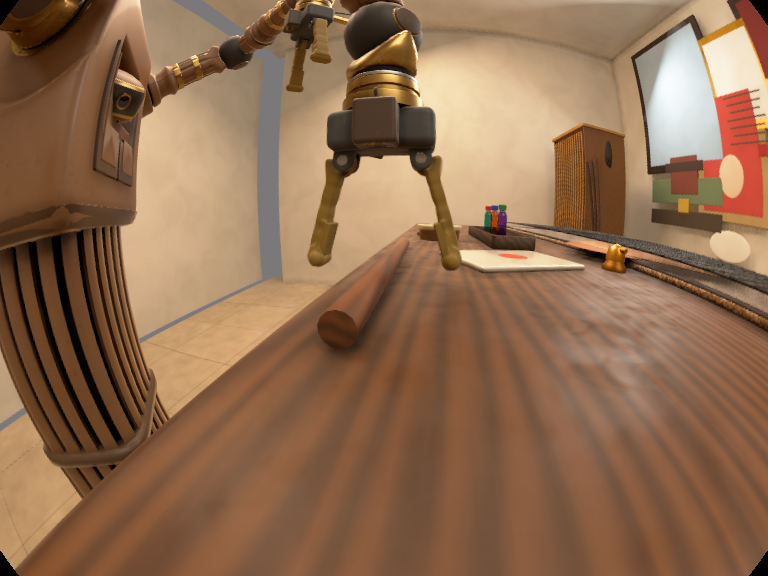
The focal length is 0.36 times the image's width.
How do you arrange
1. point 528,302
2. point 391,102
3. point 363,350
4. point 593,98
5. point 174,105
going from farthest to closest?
point 593,98, point 174,105, point 528,302, point 391,102, point 363,350

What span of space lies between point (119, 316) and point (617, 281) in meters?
0.691

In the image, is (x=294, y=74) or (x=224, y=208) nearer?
(x=294, y=74)

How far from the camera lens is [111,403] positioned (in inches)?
8.53

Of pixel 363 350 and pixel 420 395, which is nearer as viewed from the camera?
pixel 420 395

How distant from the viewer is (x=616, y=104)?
6.429 ft

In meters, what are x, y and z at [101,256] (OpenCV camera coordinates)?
(-0.378, -0.042, 0.237)

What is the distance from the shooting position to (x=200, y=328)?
185.8cm

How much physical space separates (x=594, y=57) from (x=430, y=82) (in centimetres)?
217.5

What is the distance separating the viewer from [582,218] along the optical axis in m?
1.754

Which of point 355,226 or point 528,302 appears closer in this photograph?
point 528,302

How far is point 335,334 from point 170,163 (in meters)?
2.641

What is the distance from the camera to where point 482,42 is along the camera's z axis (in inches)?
82.69

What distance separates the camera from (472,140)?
8.091 feet

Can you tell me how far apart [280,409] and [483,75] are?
331.4 centimetres

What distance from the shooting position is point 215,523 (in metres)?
0.040

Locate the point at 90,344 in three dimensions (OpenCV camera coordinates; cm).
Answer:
(-35.1, 6.8, 19.8)

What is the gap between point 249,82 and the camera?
2481 mm

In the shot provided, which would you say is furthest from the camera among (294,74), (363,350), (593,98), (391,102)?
(593,98)

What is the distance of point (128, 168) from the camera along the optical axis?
28.6cm

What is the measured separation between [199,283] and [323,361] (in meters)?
2.790

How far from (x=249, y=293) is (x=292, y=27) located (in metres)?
2.856

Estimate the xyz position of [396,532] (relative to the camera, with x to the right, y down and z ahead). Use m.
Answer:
(0.003, 0.053, 0.044)
